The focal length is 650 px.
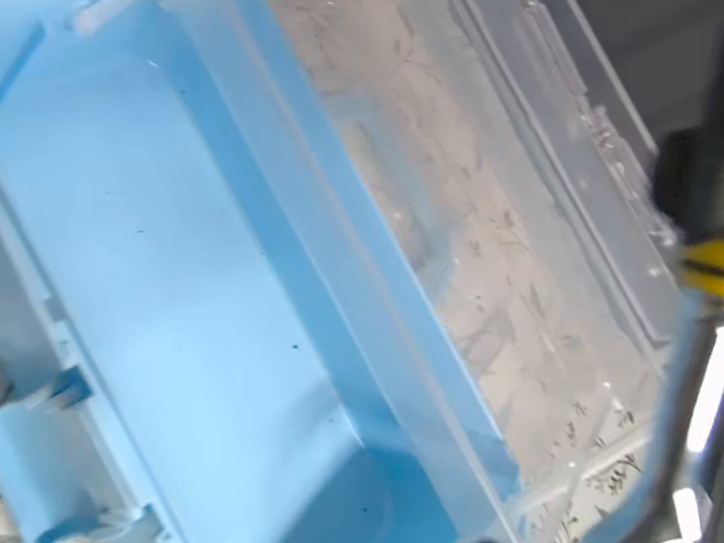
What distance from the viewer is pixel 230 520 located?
0.277 m

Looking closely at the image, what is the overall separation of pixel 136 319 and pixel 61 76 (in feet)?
0.349

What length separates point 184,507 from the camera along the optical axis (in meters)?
0.261

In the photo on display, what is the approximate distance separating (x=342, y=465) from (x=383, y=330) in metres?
0.113

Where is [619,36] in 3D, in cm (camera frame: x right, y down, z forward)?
(19.7, -17.8, 57.4)

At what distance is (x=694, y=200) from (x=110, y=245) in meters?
0.208

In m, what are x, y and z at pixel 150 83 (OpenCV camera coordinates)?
(-0.103, -0.086, 0.301)

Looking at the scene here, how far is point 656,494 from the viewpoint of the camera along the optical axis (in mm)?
160

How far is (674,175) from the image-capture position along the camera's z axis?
0.148 m

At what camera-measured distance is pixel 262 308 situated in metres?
0.319

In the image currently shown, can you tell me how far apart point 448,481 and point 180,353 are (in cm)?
11.4

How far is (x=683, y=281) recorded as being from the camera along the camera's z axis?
152 mm

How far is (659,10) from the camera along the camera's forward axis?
0.555 metres

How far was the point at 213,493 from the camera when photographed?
0.900ft

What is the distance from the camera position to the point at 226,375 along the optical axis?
29.4 cm

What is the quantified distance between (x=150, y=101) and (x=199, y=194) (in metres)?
0.048

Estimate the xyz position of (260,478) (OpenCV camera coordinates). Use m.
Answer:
(-0.047, 0.084, 0.295)
